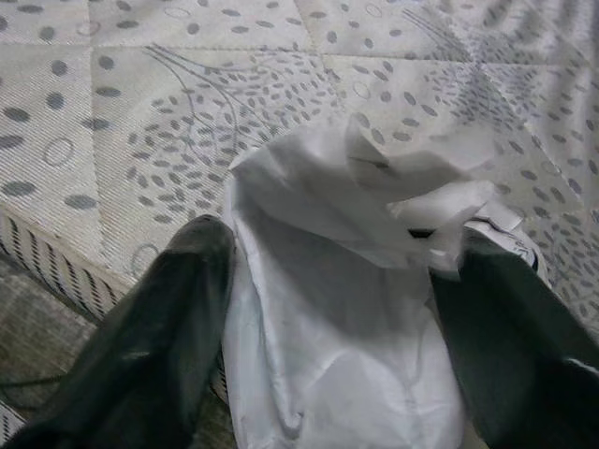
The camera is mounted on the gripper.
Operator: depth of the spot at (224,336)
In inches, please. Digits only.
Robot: 3.5
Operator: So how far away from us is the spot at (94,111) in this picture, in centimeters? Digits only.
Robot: 13.1
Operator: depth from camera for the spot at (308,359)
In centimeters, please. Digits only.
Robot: 8.4
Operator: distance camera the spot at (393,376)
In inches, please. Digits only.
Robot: 3.4
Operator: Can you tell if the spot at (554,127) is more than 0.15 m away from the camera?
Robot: Yes
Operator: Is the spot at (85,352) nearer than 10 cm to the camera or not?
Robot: Yes
